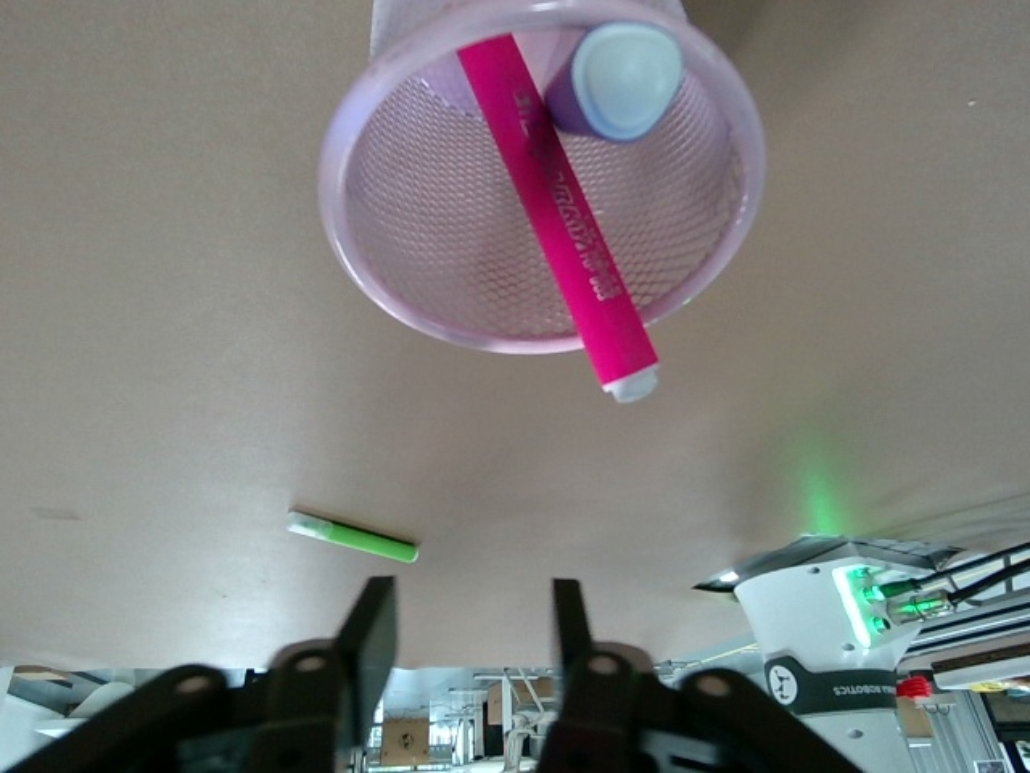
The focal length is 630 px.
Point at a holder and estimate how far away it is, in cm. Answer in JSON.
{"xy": [422, 194], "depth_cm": 15.1}
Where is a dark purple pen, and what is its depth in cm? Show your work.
Pixel: (620, 82)
Edges: (573, 52), (663, 115)
Apparent size = √((663 - 573)² + (115 - 52)²) = 110 px
True size ≈ 1.9 cm
Depth = focal length × true size / apparent size = 630 × 1.9 / 110 = 10.9 cm
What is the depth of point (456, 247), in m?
0.16
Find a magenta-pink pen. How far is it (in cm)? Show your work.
Pixel: (564, 218)
Edges: (534, 230), (587, 207)
Apparent size = √((587 - 534)² + (230 - 207)²) = 58 px
True size ≈ 1.2 cm
Depth = focal length × true size / apparent size = 630 × 1.2 / 58 = 13.0 cm
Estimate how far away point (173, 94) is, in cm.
20.1
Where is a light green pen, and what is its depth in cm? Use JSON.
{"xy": [356, 537], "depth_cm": 53.2}
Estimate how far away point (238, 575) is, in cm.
63.4
